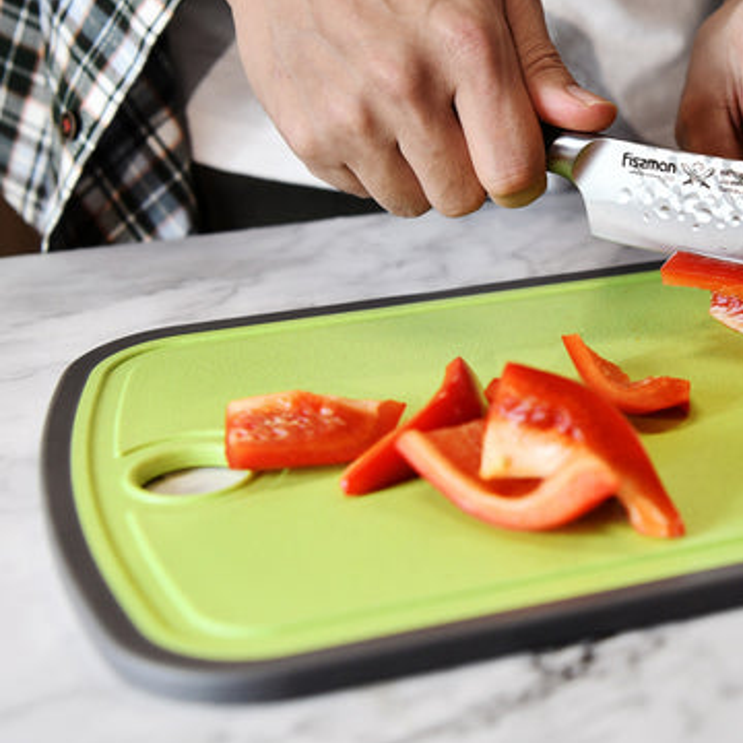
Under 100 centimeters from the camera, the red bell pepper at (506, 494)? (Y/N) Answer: Y.
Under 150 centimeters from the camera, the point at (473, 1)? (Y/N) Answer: Y.
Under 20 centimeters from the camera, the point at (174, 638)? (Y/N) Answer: N.
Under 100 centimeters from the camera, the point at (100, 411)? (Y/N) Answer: Y.
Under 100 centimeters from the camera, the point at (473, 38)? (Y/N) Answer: Y.
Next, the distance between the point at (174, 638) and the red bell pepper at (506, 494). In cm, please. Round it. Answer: About 11 centimeters, straight-line.
